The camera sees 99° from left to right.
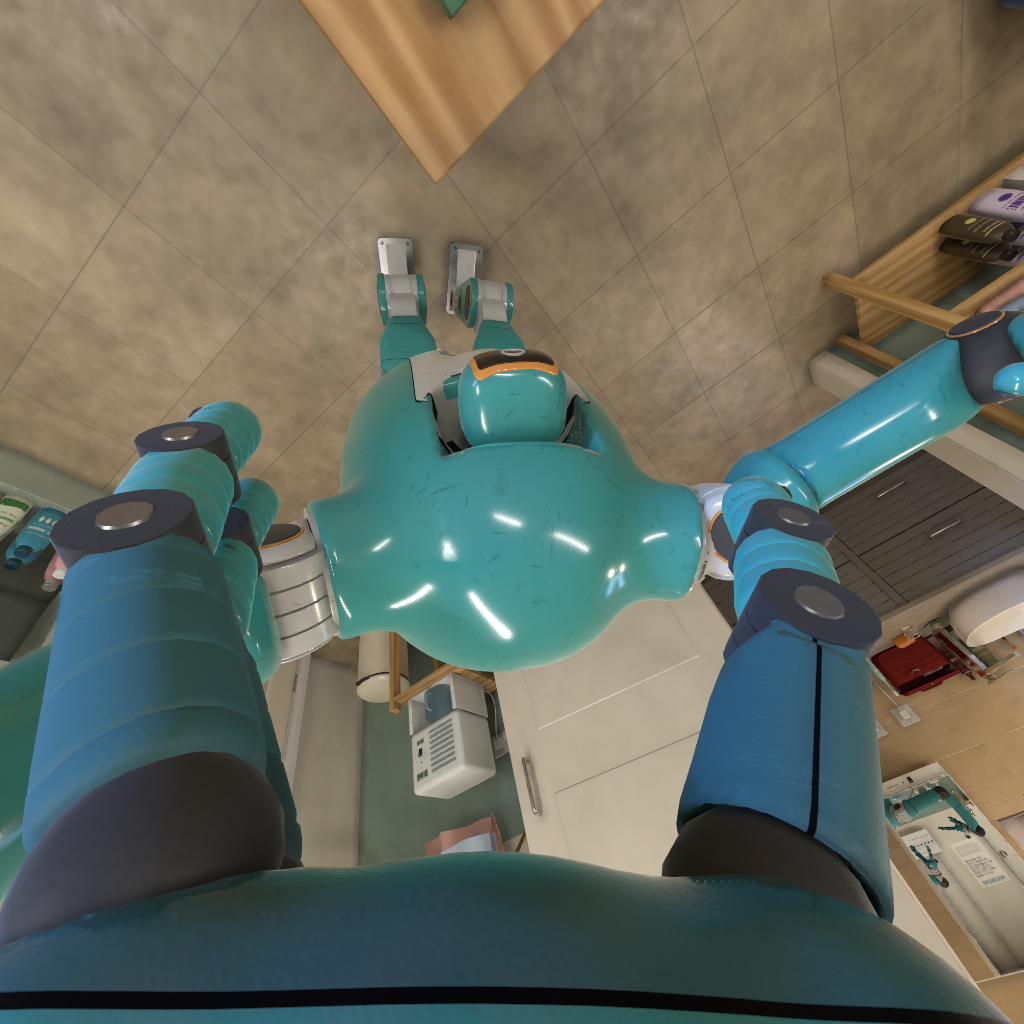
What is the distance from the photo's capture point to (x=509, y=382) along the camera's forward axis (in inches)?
15.88

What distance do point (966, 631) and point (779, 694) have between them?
9.225 ft

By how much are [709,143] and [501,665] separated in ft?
5.18

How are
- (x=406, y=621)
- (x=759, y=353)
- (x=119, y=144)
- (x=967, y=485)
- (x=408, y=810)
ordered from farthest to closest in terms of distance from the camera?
(x=967, y=485) → (x=408, y=810) → (x=759, y=353) → (x=119, y=144) → (x=406, y=621)

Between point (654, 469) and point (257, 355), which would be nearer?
point (257, 355)

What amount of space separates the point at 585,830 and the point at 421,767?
25.89 inches

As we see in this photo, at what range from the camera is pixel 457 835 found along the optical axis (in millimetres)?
1555

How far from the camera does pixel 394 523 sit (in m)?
0.39

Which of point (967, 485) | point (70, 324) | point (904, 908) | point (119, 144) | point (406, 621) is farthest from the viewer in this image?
point (967, 485)

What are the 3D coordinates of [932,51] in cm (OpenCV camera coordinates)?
(118.7, -130.0, 122.9)

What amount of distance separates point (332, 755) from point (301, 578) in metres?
2.30

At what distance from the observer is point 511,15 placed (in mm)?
466

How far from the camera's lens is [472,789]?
5.926 ft

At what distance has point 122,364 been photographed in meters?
1.30

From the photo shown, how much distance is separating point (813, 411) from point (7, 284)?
2.87 metres

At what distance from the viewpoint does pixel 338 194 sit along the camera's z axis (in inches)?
45.39

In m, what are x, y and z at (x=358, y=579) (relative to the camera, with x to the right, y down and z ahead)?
(-0.131, 0.058, 0.371)

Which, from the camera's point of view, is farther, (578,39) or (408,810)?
(408,810)

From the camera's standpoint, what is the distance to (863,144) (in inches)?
53.00

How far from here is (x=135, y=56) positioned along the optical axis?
93.1 cm

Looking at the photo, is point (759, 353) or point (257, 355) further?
point (759, 353)

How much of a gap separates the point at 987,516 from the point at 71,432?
143.69 inches

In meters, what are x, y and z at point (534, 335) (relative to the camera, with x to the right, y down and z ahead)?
(0.078, -0.614, 1.515)
